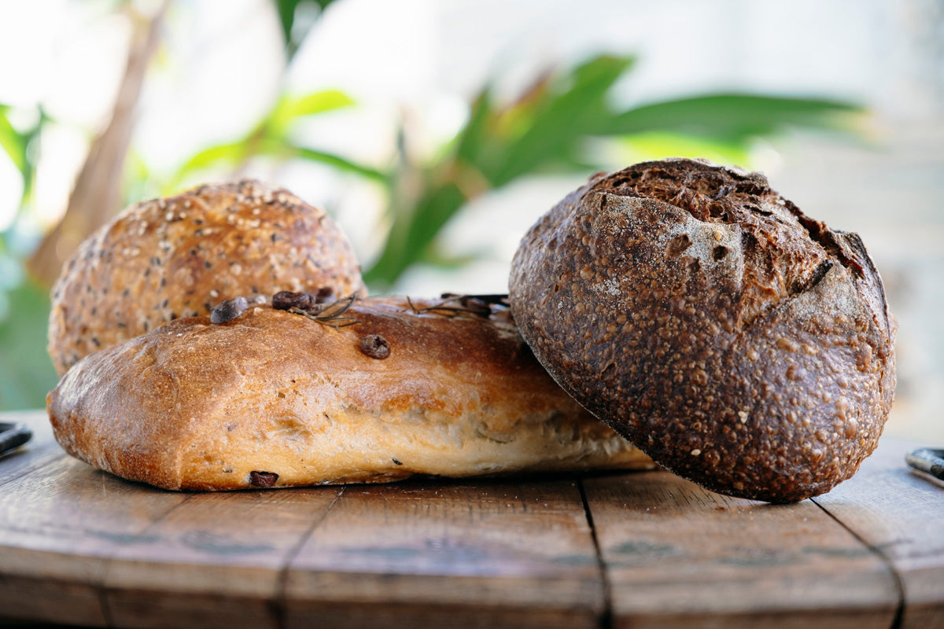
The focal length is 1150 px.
1. Using depth, how far is the rosemary sprig located at (459, 305) from the green plant leaf located at (728, 116) (centimetres)?
53.2 cm
2. please estimate depth for the green plant leaf located at (728, 116)
Answer in centimetres.
102.2 cm
